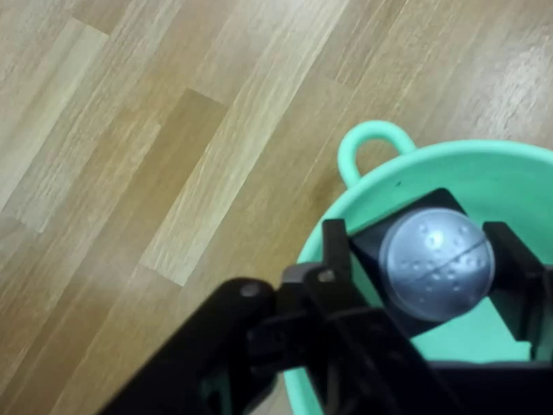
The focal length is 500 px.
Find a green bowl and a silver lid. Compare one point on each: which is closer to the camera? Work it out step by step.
Green bowl: pixel (517, 184), depth ≈ 21.6 cm
Silver lid: pixel (434, 255), depth ≈ 14.0 cm
Comparison: 14.0 < 21.6
Answer: silver lid
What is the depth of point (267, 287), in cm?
11.9
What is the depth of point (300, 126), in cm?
26.4
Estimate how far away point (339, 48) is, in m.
0.268
